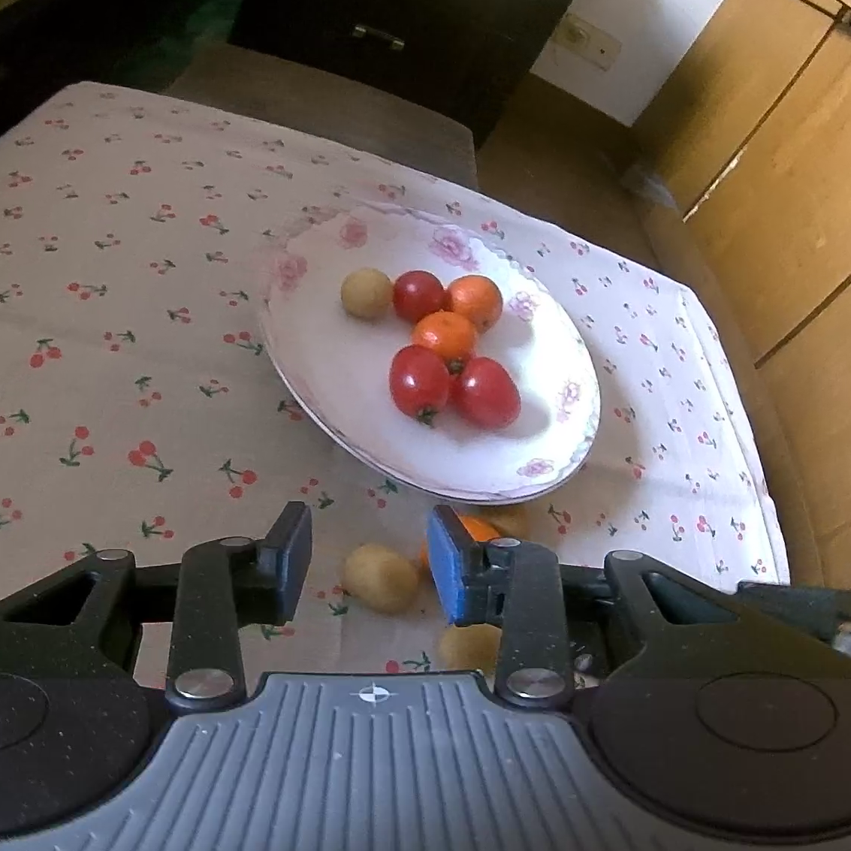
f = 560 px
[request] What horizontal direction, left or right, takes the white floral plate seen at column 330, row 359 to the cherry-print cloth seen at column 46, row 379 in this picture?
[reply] left
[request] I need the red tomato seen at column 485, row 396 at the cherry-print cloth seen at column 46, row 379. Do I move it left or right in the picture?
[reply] left
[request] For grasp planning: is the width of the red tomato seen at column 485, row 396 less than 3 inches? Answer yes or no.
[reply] Yes
